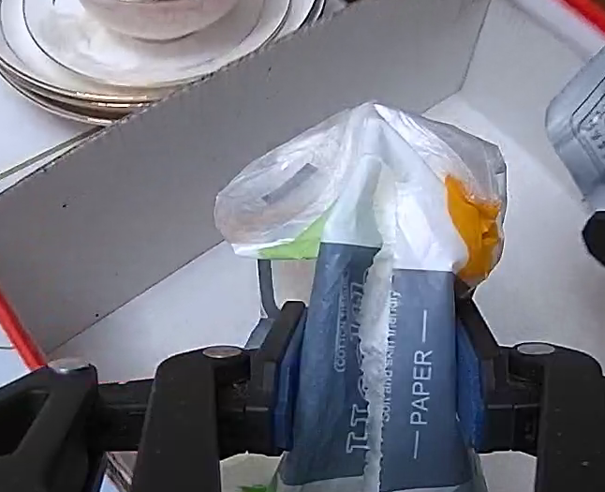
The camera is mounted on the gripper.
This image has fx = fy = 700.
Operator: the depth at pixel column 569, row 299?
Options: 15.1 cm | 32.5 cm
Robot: 32.5 cm
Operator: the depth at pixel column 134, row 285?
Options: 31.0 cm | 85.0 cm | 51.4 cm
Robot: 31.0 cm
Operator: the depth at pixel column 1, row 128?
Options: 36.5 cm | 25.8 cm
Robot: 36.5 cm
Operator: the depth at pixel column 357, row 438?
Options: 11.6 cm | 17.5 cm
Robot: 11.6 cm
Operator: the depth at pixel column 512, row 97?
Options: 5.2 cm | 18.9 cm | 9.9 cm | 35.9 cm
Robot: 35.9 cm
